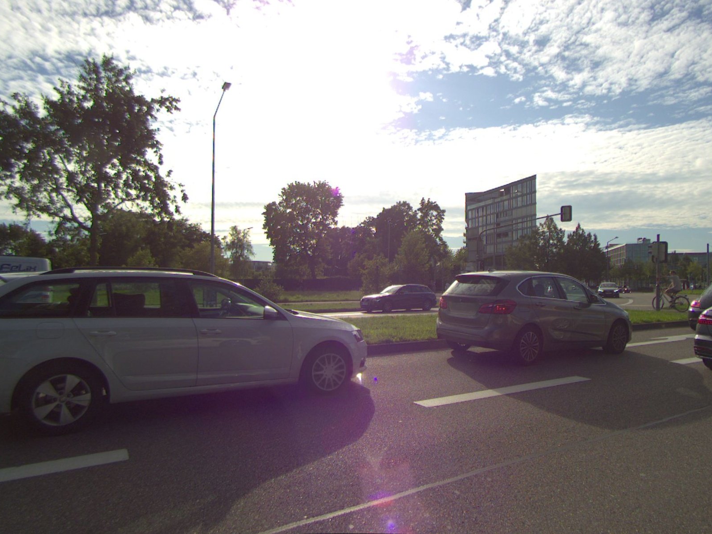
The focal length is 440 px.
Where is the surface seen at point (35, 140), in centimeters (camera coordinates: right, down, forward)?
(-1258, -476, 1726)

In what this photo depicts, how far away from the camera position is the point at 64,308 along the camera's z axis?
4037mm

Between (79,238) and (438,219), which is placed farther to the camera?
(438,219)

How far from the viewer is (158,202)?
2016 centimetres

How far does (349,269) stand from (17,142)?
60.4 m

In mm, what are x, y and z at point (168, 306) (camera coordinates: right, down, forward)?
(-1920, 395, 4499)

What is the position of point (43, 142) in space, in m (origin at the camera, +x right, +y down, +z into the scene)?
(-12.53, -4.81, 17.63)

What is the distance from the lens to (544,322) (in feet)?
24.9

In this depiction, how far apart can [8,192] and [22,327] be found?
19.1 meters

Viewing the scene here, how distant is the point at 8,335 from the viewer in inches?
149

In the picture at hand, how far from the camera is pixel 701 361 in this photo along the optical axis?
671cm

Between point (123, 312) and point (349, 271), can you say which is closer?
point (123, 312)

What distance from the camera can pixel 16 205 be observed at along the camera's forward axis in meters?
18.6

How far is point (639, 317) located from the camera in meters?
13.3

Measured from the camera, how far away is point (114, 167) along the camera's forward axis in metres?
21.2

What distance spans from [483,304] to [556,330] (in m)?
1.46

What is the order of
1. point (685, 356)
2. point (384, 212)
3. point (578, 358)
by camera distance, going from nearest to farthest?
1. point (685, 356)
2. point (578, 358)
3. point (384, 212)

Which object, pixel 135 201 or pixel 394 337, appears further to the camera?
pixel 135 201

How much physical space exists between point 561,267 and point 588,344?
2975 inches

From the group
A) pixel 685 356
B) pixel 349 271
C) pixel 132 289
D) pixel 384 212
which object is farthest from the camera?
pixel 384 212

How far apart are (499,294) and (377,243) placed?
231ft

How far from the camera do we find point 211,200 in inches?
864

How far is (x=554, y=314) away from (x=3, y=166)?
70.5 feet
